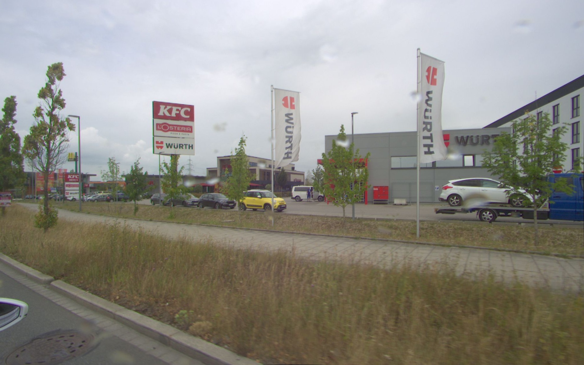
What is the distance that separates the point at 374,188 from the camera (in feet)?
93.6

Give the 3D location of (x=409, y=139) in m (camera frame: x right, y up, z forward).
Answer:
(11.13, 4.43, 28.33)

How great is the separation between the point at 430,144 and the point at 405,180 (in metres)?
17.8

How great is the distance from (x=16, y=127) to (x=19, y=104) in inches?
56.5

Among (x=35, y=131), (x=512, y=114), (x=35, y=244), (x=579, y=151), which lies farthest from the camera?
(x=512, y=114)

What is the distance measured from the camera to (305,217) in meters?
19.2

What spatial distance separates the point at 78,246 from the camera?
720 cm

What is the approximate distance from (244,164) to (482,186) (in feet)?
41.4

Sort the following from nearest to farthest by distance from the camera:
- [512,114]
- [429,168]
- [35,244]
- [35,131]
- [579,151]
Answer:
[35,244] → [35,131] → [429,168] → [579,151] → [512,114]

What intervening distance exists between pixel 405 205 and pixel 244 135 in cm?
1673

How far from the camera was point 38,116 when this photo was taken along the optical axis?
378 inches

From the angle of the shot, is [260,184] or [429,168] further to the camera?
[260,184]

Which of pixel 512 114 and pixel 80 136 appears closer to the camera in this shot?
pixel 80 136

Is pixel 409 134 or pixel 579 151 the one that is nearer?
pixel 409 134

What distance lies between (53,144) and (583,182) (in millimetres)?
20540

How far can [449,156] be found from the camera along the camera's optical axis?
11.4 meters

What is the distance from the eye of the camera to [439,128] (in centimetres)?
1177

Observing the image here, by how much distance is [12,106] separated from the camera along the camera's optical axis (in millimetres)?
18299

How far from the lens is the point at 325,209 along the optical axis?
993 inches

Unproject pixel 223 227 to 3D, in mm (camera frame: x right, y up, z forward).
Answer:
(-2599, -1412, 11202)

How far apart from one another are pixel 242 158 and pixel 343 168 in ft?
20.9

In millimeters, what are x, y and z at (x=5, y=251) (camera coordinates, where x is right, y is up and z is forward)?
(-6977, -1474, 7276)

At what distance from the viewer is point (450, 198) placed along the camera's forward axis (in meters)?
15.7
